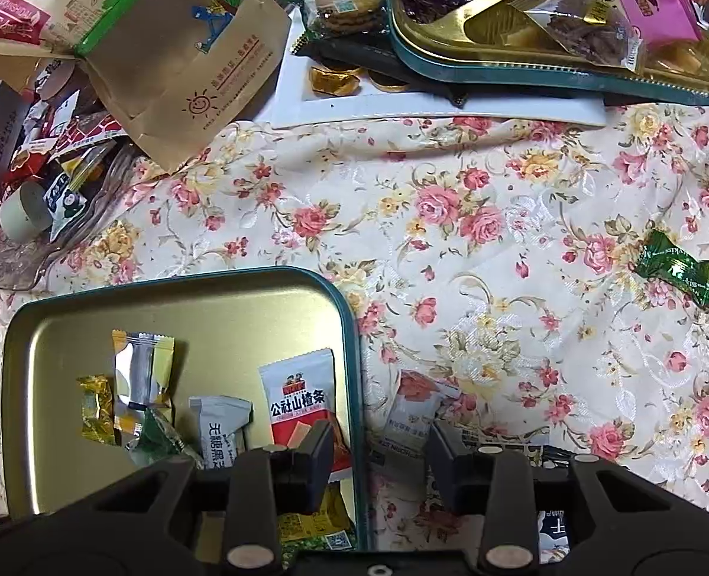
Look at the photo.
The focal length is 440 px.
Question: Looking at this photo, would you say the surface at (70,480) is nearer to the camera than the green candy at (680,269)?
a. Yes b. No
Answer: b

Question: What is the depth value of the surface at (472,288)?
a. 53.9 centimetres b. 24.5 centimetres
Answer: b

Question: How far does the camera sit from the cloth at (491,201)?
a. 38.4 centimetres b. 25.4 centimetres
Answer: b

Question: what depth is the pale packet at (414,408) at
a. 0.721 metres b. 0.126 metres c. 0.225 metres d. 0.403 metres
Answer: c

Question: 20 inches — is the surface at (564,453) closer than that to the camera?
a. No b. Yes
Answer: b

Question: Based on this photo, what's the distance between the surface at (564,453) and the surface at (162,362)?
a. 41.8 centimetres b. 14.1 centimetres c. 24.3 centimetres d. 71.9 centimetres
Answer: c

